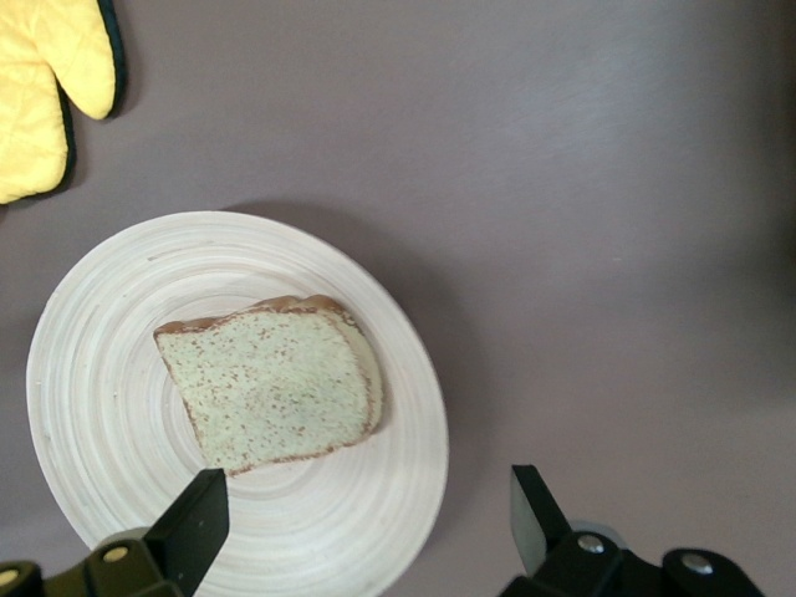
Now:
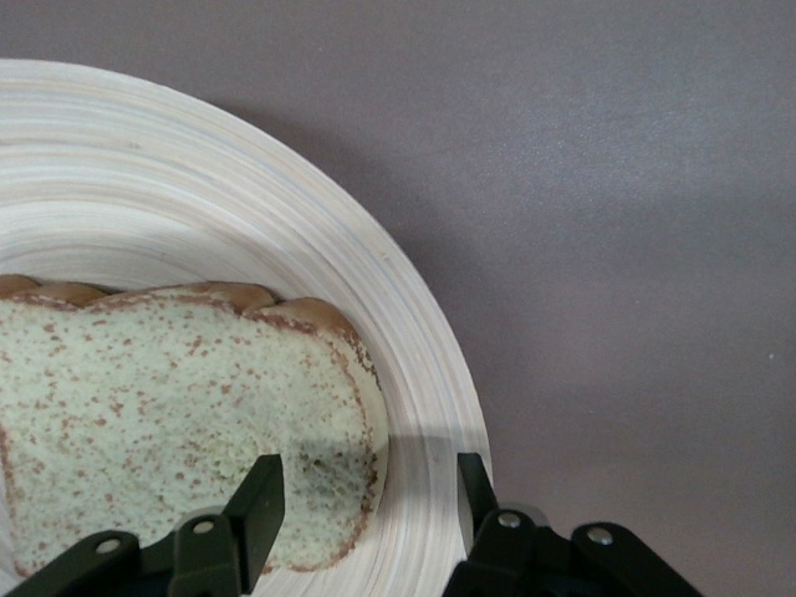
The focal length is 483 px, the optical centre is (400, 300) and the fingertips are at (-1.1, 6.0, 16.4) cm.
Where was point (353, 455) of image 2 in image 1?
[354, 372]
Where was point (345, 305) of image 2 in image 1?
[332, 294]
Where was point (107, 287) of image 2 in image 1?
[216, 317]
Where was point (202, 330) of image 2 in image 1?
[264, 325]
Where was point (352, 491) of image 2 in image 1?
[360, 393]
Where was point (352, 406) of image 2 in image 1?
[345, 345]
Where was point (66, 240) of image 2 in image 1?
[191, 297]
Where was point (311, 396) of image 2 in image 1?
[324, 345]
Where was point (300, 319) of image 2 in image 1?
[308, 306]
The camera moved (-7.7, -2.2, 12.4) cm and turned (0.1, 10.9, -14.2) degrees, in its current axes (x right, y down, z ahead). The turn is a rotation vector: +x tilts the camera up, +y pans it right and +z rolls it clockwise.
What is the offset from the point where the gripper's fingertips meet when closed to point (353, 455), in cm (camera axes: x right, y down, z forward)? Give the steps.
Match in image 1: (354, 372)
Lens distortion: small
With the camera's turn undone = (354, 372) rotated by (-0.1, -10.9, 14.2) degrees = (242, 350)
Parallax in x = 242 - 353 = -111 px
Pixels from centre = 242 - 400 = -158 px
Depth = (focal length × move right - pixels from centre × move ahead) / parallax = (483 × (-7.7) - (-158) × 12.4) / (-111) = (-3719.1 - (-1959.2)) / (-111) = -1759.9 / (-111) = 15.9 cm
Right of the camera = (x - centre x) × depth / focal length = (353 - 400) × 15.9 / 483 = -1.5 cm
Down from the camera = (y - centre y) × depth / focal length = (455 - 300) × 15.9 / 483 = 5.1 cm
From the fingertips = (right, down, depth) - fingertips = (-1.5, 5.1, 15.9) - (-1.1, 6.0, 16.4) = (-0.4, -0.9, -0.5) cm
Would closing now pinch that exact spot? yes
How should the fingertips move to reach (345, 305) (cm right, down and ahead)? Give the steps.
Match in image 1: (332, 294)
Lens distortion: small
With the camera's turn undone = (332, 294) rotated by (-0.1, -10.9, 14.2) degrees = (239, 266)
Parallax in x = 239 - 345 = -106 px
Pixels from centre = 239 - 400 = -161 px
Depth = (focal length × move right - pixels from centre × move ahead) / parallax = (483 × (-7.7) - (-161) × 12.4) / (-106) = (-3719.1 - (-1996.4)) / (-106) = -1722.7 / (-106) = 16.3 cm
Right of the camera = (x - centre x) × depth / focal length = (345 - 400) × 16.3 / 483 = -1.9 cm
Down from the camera = (y - centre y) × depth / focal length = (305 - 300) × 16.3 / 483 = 0.2 cm
From the fingertips = (right, down, depth) - fingertips = (-1.9, 0.2, 16.3) - (-1.1, 6.0, 16.4) = (-0.8, -5.8, -0.1) cm
Would closing now pinch that exact spot? no
